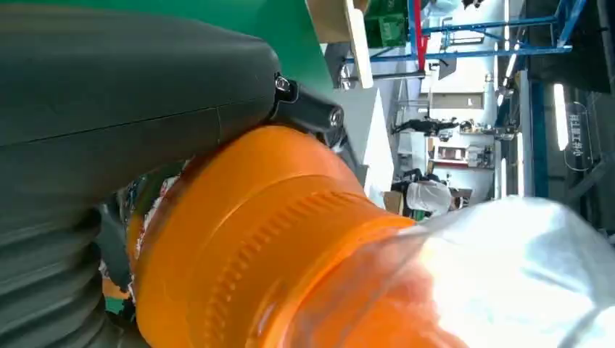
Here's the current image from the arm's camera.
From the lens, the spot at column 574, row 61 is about 287.6 centimetres away.
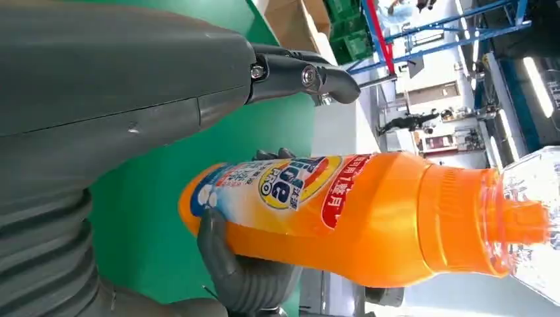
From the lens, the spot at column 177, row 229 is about 41.9 centimetres away.
